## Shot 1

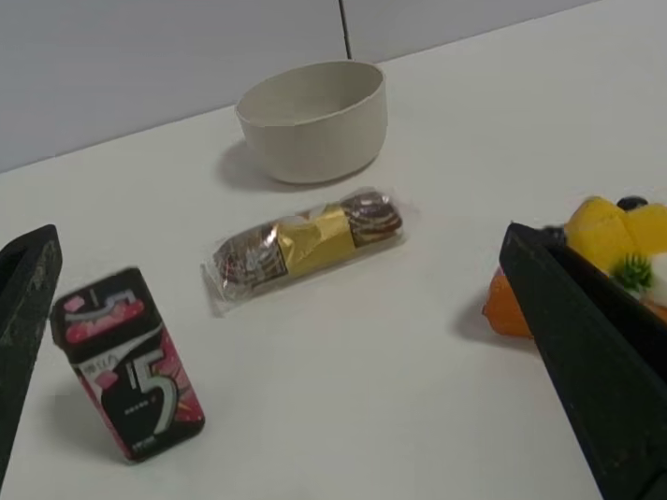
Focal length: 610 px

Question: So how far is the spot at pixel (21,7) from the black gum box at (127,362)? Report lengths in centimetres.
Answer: The actual distance between the spot at pixel (21,7) and the black gum box at (127,362) is close to 43.7 centimeters.

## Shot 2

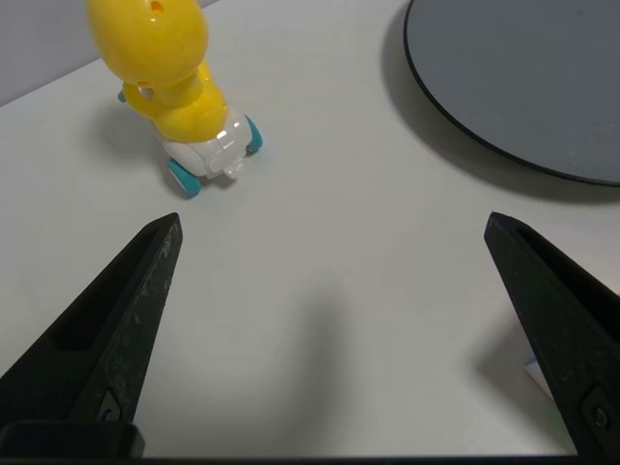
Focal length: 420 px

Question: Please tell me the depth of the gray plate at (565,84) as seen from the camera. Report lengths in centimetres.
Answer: The gray plate at (565,84) lies at roughly 27.4 centimeters from the camera.

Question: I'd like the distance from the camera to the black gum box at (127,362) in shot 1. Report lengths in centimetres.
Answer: The image puts the black gum box at (127,362) in shot 1 at a depth of 23.7 centimeters.

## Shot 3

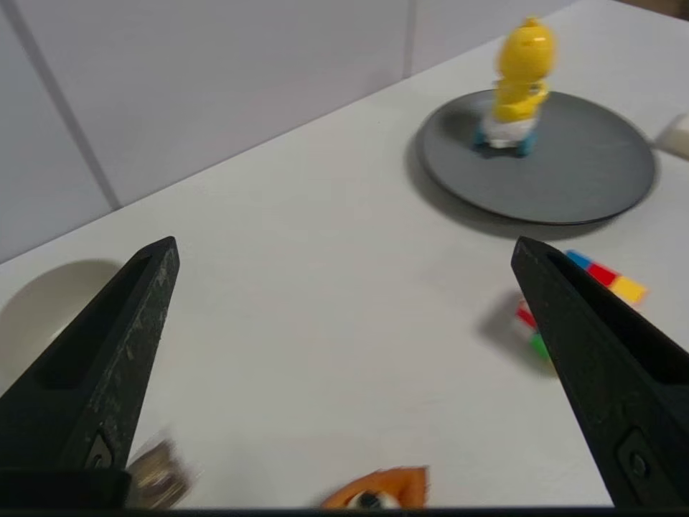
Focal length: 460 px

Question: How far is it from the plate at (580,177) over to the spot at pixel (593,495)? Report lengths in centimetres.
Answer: The estimated distance from the spot at pixel (593,495) to the plate at (580,177) is 29.9 centimeters.

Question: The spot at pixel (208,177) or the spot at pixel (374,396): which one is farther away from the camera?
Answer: Of the spot at pixel (208,177) and the spot at pixel (374,396), the one farther from the camera is the spot at pixel (208,177).

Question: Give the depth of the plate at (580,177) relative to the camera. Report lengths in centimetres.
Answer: Seen from the camera, the plate at (580,177) lies at a depth of 47.7 centimeters.

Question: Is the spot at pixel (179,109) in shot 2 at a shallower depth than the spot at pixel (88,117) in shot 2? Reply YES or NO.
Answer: YES.

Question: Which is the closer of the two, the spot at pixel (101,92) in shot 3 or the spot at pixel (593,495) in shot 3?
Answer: Out of the spot at pixel (101,92) in shot 3 and the spot at pixel (593,495) in shot 3, closest to the camera is the spot at pixel (593,495) in shot 3.

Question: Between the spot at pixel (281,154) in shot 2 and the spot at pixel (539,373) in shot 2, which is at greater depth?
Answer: Of the spot at pixel (281,154) in shot 2 and the spot at pixel (539,373) in shot 2, the one sitting further away is the spot at pixel (281,154) in shot 2.

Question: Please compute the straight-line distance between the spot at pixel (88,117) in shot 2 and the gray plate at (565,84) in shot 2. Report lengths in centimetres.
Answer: The direct distance between the spot at pixel (88,117) in shot 2 and the gray plate at (565,84) in shot 2 works out to 33.0 centimeters.

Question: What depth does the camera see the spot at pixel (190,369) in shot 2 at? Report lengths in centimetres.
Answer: The range from the camera to the spot at pixel (190,369) in shot 2 is 21.6 centimeters.

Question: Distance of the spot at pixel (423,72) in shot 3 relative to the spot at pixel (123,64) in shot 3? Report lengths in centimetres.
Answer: The distance separating the spot at pixel (123,64) in shot 3 and the spot at pixel (423,72) in shot 3 is roughly 39.4 centimeters.

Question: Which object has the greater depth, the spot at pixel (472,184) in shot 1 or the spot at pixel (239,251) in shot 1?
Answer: Seen from the camera, of the spot at pixel (472,184) in shot 1 and the spot at pixel (239,251) in shot 1 the further one is the spot at pixel (472,184) in shot 1.

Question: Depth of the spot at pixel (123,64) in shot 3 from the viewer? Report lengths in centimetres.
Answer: The image puts the spot at pixel (123,64) in shot 3 at a depth of 39.7 centimeters.

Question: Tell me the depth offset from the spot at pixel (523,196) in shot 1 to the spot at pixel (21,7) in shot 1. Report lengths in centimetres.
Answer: The distance from the camera to the spot at pixel (21,7) in shot 1 exceeds that to the spot at pixel (523,196) in shot 1 by 12.0 centimeters.

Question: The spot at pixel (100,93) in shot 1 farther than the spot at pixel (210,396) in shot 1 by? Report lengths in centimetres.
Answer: The difference in camera distance, the spot at pixel (100,93) in shot 1 minus the spot at pixel (210,396) in shot 1, is 27.9 centimeters.

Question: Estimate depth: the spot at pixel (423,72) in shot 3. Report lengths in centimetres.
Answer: The depth of the spot at pixel (423,72) in shot 3 is 63.5 centimeters.

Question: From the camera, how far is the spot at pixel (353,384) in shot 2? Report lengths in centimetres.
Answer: In camera coordinates, the spot at pixel (353,384) in shot 2 has a depth of 20.9 centimeters.

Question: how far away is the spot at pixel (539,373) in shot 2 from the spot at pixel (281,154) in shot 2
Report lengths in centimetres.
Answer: The segment joining the spot at pixel (281,154) in shot 2 and the spot at pixel (539,373) in shot 2 has a length of 18.7 centimeters.

